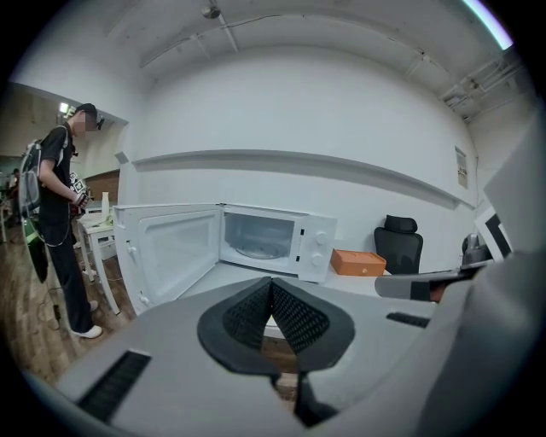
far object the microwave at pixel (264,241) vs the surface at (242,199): the surface at (242,199)
